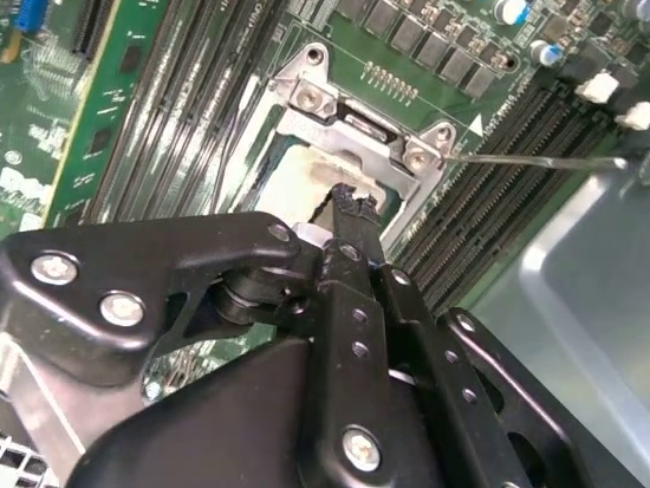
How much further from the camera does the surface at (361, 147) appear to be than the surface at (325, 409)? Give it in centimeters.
10.7 centimetres

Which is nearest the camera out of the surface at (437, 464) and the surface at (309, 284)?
the surface at (437, 464)

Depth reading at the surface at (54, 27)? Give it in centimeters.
15.3 centimetres

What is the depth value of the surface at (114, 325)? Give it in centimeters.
6.5 centimetres

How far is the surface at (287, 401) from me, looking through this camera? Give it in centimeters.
7.2 centimetres

